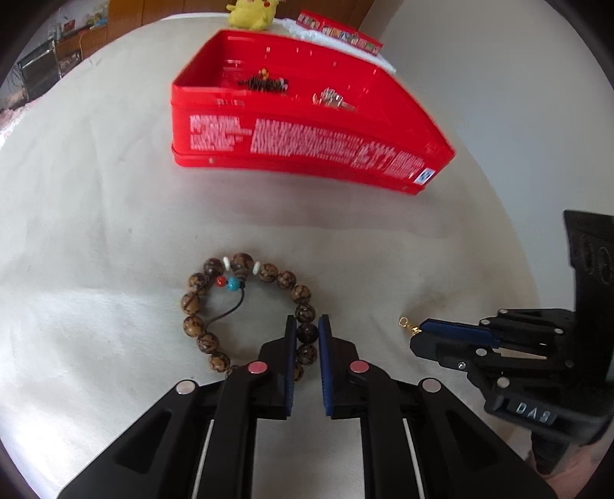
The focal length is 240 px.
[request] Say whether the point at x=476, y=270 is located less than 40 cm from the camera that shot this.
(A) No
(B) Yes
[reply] (B) Yes
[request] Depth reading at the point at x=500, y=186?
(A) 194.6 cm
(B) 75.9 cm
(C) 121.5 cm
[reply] (B) 75.9 cm
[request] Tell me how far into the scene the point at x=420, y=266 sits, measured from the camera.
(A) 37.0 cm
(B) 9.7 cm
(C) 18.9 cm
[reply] (C) 18.9 cm
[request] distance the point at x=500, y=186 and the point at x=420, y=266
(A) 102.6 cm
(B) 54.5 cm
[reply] (A) 102.6 cm
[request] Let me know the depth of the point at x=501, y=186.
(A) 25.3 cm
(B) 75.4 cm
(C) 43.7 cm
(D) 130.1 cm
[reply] (B) 75.4 cm
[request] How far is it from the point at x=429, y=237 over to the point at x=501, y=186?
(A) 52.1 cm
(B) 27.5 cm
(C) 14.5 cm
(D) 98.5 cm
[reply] (D) 98.5 cm
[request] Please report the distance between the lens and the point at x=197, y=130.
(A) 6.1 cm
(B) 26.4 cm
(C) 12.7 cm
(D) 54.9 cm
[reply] (C) 12.7 cm
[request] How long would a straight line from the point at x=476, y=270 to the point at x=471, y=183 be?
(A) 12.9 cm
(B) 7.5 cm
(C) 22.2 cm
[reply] (C) 22.2 cm
